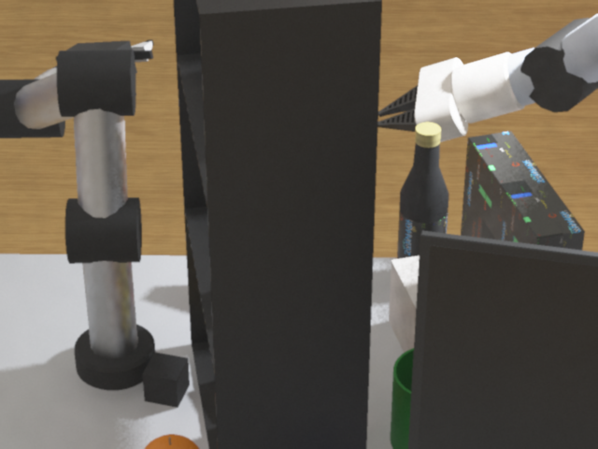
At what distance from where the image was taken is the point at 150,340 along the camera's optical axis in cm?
180.0

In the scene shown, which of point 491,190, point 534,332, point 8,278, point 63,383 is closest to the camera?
point 534,332

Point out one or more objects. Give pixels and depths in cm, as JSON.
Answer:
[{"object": "bottle", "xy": [422, 194], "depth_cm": 184.0}]

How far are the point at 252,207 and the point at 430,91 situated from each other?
0.58 meters

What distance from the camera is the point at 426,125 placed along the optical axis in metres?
1.82

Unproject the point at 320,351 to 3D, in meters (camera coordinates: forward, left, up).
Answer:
(1.492, -0.021, -0.124)

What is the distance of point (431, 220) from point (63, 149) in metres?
2.07

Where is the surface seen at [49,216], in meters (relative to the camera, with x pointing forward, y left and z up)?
(3.540, 0.580, 0.018)

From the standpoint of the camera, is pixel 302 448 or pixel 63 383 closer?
pixel 302 448

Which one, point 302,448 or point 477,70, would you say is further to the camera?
point 477,70

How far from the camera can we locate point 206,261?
5.396 feet

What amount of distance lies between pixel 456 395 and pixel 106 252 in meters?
0.48

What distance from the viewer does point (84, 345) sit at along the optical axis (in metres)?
1.79

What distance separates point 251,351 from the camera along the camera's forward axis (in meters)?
1.48

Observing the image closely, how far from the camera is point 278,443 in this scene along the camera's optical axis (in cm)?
155.3

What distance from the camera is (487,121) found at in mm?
3891

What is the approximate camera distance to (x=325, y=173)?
54.08 inches

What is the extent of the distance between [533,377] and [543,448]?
8.4 centimetres
